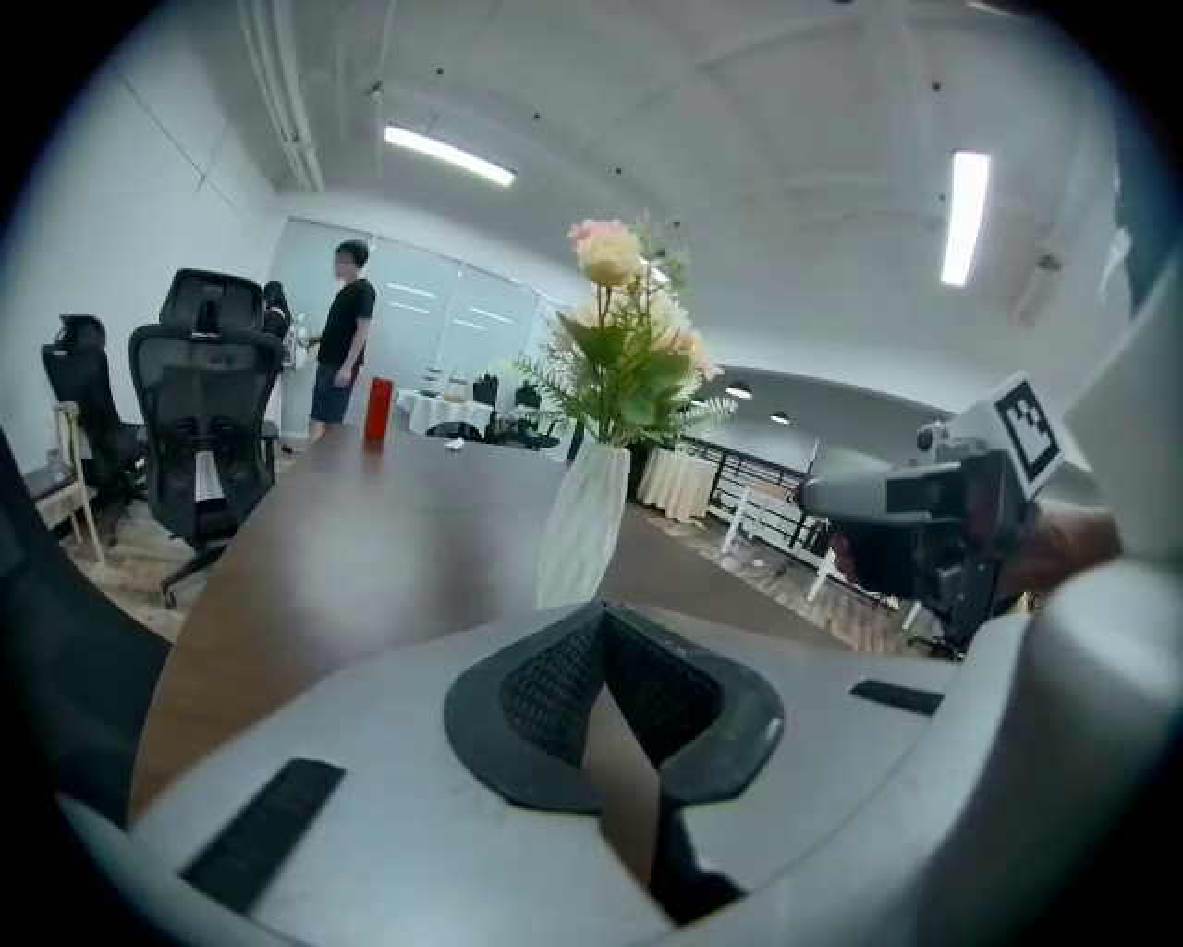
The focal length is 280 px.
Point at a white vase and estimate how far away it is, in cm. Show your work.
Position in the image: (581, 533)
Opposite edges: (547, 520), (616, 535)
Apparent size = √((616 − 547)² + (535 − 520)²) = 71 px
True size ≈ 6.6 cm
Distance = focal length × true size / apparent size = 280 × 6.6 / 71 = 26.0 cm
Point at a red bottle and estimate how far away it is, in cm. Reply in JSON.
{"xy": [379, 389], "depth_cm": 66.4}
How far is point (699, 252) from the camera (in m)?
3.26
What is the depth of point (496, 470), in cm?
77.1
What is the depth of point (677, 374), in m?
0.17
